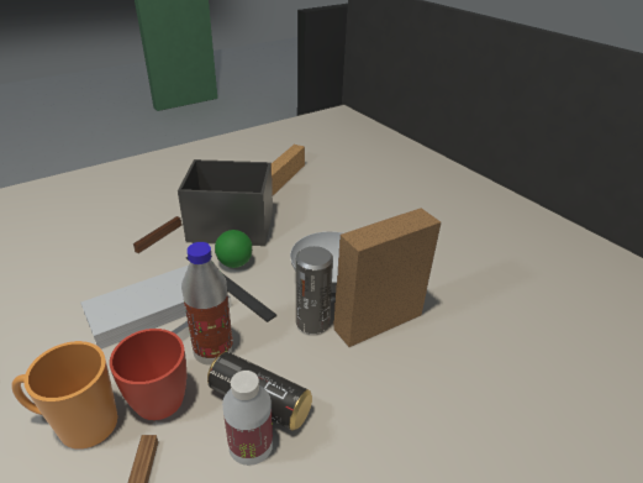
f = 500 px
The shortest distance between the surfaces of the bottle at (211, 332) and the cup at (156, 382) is 0.033 meters.
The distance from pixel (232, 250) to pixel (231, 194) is 0.104 meters.
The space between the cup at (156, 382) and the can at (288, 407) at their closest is 0.026 meters.
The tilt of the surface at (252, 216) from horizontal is 90°.
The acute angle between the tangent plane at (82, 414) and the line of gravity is 4°.
